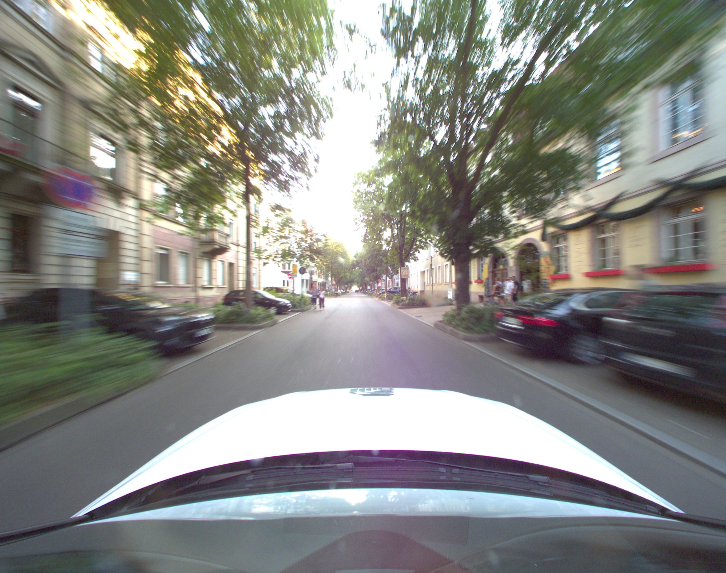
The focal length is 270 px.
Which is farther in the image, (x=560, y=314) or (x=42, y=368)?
(x=560, y=314)

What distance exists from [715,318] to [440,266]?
94.0ft

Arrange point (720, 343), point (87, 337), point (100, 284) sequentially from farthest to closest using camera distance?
point (100, 284), point (87, 337), point (720, 343)

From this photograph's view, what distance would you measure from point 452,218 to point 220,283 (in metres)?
18.2

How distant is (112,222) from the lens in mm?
11101

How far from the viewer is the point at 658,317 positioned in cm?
340

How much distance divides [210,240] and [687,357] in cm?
2003

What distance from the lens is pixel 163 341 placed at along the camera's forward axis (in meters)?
5.70

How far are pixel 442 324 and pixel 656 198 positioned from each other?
7.59 m

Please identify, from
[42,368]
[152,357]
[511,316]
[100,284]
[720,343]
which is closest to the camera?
[720,343]

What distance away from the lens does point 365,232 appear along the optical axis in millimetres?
23611

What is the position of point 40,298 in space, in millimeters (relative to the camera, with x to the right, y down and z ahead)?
(-7030, 291, 5832)

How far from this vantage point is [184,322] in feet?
19.4

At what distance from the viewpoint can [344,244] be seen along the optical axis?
49.5 meters

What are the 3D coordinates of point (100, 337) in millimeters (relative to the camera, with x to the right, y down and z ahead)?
(-4267, 829, 4327)

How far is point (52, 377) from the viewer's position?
10.9 feet

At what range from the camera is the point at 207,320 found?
667cm

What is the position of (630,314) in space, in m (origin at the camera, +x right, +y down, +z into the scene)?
(3.63, 0.40, 3.76)

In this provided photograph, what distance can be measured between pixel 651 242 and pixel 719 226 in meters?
1.69

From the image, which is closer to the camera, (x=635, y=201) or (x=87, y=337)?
(x=87, y=337)

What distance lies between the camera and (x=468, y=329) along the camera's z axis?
27.4 ft

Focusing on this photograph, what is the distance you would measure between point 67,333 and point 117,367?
117 cm

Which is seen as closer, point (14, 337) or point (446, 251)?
point (14, 337)
